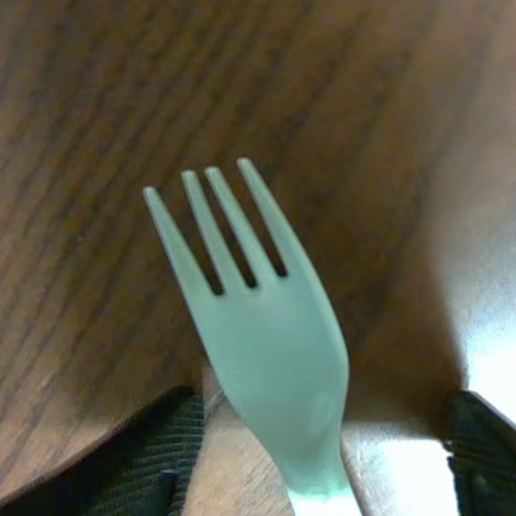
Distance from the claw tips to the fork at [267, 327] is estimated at 2.5 centimeters.
